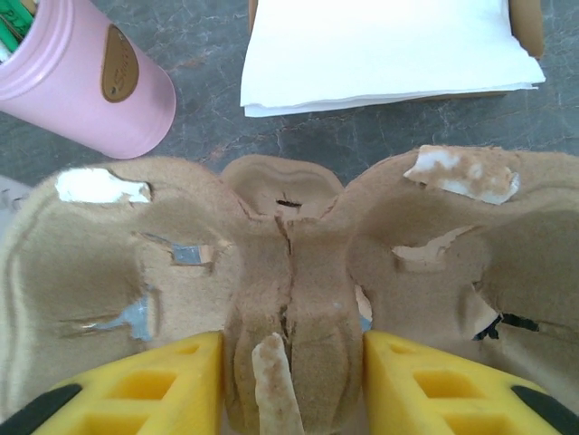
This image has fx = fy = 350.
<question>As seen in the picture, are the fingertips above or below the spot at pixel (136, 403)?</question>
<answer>Above.</answer>
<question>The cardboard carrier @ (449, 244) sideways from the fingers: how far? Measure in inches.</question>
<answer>Right 1.9 inches.</answer>
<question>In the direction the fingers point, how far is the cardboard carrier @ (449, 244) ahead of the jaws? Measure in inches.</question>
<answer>0.9 inches.</answer>
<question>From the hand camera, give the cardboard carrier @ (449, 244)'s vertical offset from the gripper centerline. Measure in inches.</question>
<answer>Up 0.7 inches.</answer>
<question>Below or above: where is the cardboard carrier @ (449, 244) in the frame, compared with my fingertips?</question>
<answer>Above.</answer>
